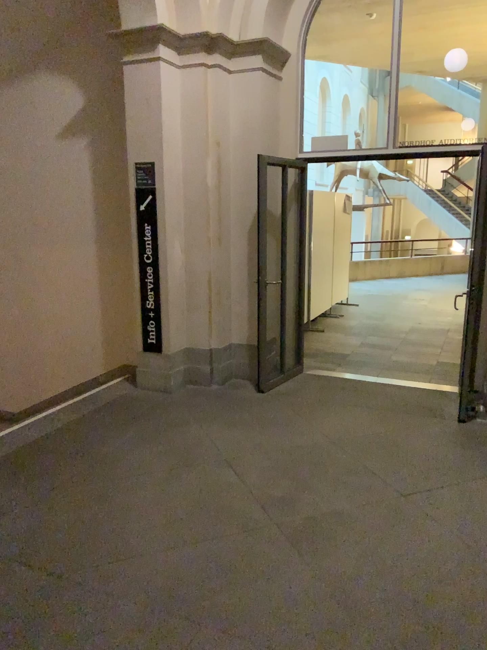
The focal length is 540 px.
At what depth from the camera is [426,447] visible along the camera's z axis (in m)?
3.85

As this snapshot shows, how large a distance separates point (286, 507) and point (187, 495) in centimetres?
60

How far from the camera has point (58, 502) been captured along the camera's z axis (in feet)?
10.3

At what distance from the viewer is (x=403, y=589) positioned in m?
2.43

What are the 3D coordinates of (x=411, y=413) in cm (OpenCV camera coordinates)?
(137, 75, 445)

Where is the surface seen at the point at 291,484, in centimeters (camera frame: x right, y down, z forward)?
(29, 100, 335)

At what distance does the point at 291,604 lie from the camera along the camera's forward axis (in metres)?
2.33

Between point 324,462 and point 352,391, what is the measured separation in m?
1.45

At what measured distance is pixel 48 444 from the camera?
154 inches

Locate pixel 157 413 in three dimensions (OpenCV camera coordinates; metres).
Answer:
(-0.73, 0.76, 4.51)

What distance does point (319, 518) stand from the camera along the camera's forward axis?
299 centimetres

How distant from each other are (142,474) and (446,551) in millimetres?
1843

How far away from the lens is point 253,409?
461cm

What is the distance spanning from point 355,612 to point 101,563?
120 centimetres

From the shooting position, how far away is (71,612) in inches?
90.4

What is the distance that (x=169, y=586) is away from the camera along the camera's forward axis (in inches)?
96.0

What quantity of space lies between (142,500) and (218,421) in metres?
1.26
